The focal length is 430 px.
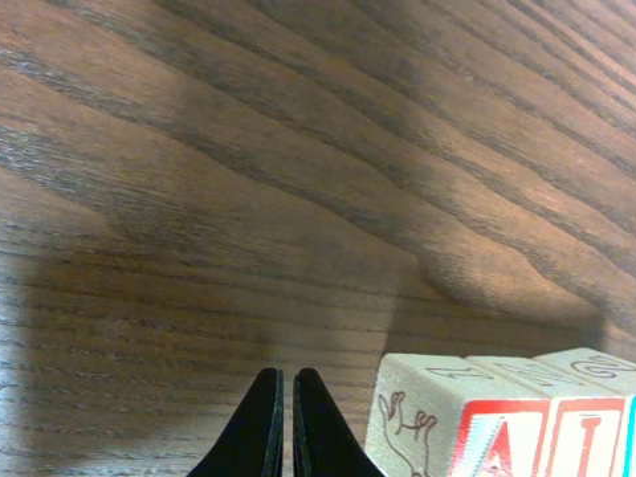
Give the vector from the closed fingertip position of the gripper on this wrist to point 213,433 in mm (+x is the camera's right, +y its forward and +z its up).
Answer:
(-16, 5, -13)

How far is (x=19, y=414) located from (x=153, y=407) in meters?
0.026

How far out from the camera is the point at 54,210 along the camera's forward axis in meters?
0.081

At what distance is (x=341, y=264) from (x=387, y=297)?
0.058ft

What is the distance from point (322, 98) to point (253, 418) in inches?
2.89

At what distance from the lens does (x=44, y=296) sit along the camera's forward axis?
0.081 m

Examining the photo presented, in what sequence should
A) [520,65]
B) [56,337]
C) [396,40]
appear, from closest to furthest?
1. [56,337]
2. [396,40]
3. [520,65]

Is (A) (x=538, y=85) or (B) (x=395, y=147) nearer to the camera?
(B) (x=395, y=147)

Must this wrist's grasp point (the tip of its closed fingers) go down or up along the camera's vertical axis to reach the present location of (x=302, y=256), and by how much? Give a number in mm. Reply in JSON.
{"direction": "up", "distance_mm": 29}

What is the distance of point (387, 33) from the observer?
0.112 m

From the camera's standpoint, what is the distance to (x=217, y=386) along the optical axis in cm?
9.9

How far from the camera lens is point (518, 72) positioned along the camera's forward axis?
13.4 cm

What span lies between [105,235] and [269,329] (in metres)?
0.043

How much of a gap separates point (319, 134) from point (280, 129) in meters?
0.010

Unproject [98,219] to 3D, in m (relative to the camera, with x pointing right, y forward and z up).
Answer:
(-0.045, 0.084, 0.004)

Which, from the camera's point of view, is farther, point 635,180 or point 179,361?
point 635,180

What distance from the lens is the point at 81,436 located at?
0.284 ft

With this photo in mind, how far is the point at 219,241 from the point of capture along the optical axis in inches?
3.79

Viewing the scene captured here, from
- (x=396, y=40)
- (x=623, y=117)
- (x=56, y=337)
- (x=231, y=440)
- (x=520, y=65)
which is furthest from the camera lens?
(x=623, y=117)

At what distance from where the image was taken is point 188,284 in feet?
0.308

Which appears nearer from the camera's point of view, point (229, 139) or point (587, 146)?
point (229, 139)

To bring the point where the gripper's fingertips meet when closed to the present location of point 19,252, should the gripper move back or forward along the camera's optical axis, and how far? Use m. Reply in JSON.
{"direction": "back", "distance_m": 0.017}

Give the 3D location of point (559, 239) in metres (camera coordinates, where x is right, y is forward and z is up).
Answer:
(0.080, 0.150, 0.000)

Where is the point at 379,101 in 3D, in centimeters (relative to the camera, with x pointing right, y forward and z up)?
(1.6, 11.2, 3.5)

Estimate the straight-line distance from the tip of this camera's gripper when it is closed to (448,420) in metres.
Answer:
0.037

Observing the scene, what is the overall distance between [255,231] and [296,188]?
0.57 inches

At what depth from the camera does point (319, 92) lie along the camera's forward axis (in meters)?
0.104
